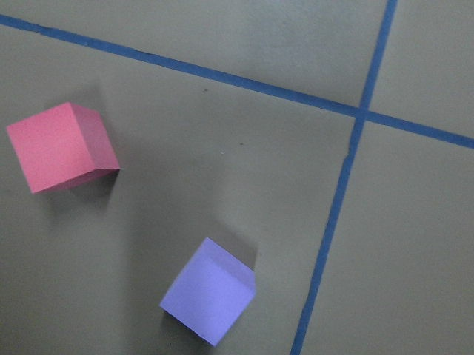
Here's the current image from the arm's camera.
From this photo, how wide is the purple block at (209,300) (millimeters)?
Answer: Roughly 62 millimeters.
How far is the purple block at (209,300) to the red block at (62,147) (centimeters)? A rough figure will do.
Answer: Roughly 18 centimeters in a straight line.
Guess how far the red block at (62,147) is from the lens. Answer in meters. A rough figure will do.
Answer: 0.29 meters.
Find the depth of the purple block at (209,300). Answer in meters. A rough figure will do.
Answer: 0.29 meters, roughly.
